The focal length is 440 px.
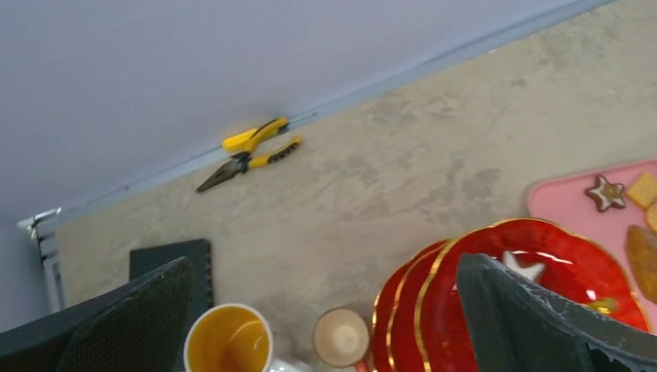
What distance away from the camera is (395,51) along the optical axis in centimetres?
64.4

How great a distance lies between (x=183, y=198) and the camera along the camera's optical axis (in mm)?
634

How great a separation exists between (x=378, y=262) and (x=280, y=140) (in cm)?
22.8

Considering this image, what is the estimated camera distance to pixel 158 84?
1.754ft

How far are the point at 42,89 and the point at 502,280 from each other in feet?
1.698

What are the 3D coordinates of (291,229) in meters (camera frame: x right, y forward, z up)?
(-0.049, 0.600, -0.059)

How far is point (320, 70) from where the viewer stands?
2.029ft

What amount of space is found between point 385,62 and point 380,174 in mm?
174

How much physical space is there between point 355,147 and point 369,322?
24.3 centimetres

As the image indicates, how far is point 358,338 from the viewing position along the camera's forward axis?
19.20 inches

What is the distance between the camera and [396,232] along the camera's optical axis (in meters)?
0.582

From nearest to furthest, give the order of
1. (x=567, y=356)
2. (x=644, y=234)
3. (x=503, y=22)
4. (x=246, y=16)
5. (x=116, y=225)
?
1. (x=567, y=356)
2. (x=246, y=16)
3. (x=644, y=234)
4. (x=116, y=225)
5. (x=503, y=22)

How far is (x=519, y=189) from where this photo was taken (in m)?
0.585

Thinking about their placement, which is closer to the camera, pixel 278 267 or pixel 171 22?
pixel 171 22

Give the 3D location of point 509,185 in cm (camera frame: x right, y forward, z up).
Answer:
(24.8, 58.9, 0.1)

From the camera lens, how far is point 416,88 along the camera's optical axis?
0.660m

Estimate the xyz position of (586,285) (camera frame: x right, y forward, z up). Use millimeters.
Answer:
(190, 311, -73)

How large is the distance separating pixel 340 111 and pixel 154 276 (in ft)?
1.829

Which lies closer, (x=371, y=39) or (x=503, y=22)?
(x=371, y=39)

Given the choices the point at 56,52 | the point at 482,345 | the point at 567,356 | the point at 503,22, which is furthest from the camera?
the point at 503,22

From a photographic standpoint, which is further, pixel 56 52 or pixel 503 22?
pixel 503 22

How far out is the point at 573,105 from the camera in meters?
0.622

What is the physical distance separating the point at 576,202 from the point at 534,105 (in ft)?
0.513
